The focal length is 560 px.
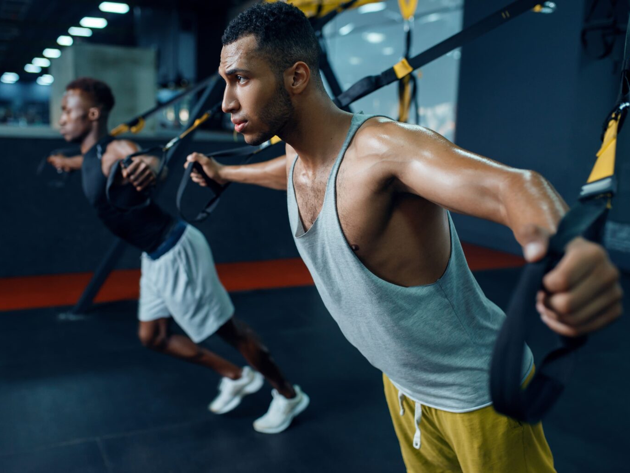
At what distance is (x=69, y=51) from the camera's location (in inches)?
179

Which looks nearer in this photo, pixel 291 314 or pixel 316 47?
pixel 316 47

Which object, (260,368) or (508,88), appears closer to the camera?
(260,368)

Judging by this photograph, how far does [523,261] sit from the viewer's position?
5939mm

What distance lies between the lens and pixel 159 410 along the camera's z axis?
8.27 feet

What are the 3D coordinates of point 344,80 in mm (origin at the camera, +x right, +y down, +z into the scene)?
(424, -2207, 8037)

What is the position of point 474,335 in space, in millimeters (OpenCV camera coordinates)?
(324, 200, 1153)

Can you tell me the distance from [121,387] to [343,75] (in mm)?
6274

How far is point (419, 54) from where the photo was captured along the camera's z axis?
1.55m

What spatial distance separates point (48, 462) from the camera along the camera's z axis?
2.09m

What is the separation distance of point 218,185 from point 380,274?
79cm

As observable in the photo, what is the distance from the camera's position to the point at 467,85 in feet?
21.8

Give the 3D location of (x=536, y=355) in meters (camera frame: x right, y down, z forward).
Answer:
(1.24, 0.67, 3.21)

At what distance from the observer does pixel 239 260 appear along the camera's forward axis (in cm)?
548

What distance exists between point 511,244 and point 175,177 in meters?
3.71

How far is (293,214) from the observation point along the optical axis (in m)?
1.17

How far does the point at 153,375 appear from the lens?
2.90m

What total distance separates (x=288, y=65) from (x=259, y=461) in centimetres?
163

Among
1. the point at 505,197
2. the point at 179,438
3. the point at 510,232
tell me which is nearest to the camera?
the point at 505,197

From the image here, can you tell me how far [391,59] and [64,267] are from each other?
477 centimetres

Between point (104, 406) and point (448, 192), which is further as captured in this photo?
point (104, 406)

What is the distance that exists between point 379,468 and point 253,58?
5.51ft

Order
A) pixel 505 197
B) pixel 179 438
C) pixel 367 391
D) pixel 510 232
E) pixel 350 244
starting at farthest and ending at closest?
pixel 510 232 → pixel 367 391 → pixel 179 438 → pixel 350 244 → pixel 505 197
